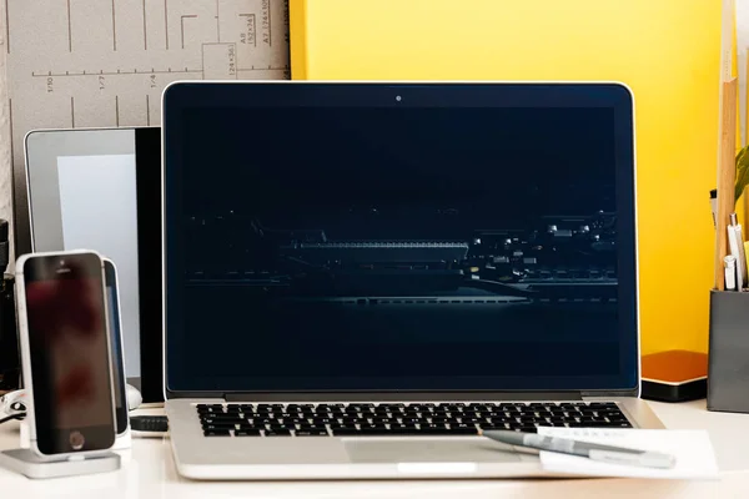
As the crow flies, the wooden stick at (725, 177) to the laptop keyboard at (400, 417) is 0.296 m.
The image puts the laptop keyboard at a depth of 0.945 m.
From the smartphone at (65, 353) to the white pen at (584, 448) it is 0.317 m.
The camera sees the smartphone at (65, 353) at a depth of 0.895 m.
The image puts the laptop at a depth of 1.010 m.
The 3D distance between the tablet at (104, 222) and pixel (25, 283) comes to 0.189 m.
